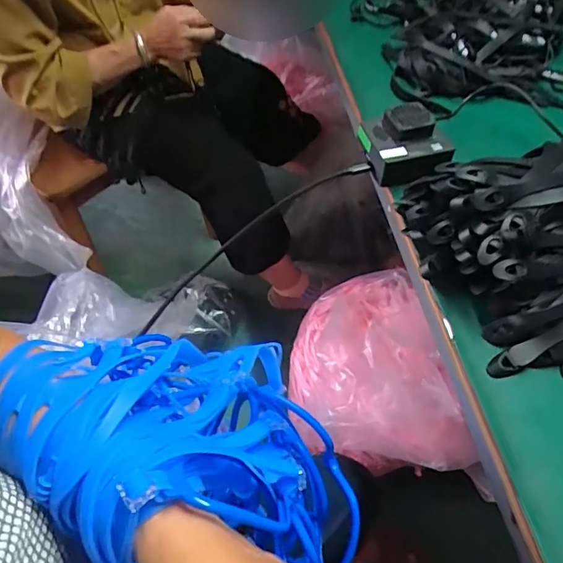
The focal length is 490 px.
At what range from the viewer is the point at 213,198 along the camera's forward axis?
110.7cm

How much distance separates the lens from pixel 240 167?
0.99m

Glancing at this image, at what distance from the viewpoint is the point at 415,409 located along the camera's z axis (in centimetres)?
78.9

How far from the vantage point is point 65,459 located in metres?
0.27

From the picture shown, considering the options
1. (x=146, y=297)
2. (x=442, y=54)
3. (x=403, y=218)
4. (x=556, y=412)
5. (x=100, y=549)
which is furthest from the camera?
(x=146, y=297)

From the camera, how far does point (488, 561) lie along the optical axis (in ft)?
2.82

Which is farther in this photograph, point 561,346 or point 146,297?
point 146,297

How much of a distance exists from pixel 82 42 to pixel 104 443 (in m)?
0.96

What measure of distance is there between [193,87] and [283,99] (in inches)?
9.73

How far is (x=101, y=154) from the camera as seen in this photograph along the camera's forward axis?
40.28 inches

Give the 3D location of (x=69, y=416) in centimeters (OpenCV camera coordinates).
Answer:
(-12.7, 8.1, 29.2)

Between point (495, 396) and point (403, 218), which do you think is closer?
point (495, 396)

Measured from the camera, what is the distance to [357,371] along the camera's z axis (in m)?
0.87

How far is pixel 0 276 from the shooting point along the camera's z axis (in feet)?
4.07

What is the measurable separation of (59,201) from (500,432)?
36.58 inches

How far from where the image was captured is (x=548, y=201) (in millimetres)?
381

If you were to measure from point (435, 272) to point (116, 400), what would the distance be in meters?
0.26

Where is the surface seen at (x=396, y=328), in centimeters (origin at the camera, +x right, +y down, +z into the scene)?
(21.4, 8.8, 90.1)

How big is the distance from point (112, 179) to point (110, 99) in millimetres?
160

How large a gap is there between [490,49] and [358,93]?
0.23 meters

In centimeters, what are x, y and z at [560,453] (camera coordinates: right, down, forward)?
(19.2, 11.8, 33.4)

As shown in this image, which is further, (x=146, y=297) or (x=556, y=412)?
(x=146, y=297)

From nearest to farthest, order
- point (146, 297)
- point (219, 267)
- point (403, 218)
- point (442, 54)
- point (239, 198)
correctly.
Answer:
point (403, 218)
point (442, 54)
point (239, 198)
point (146, 297)
point (219, 267)
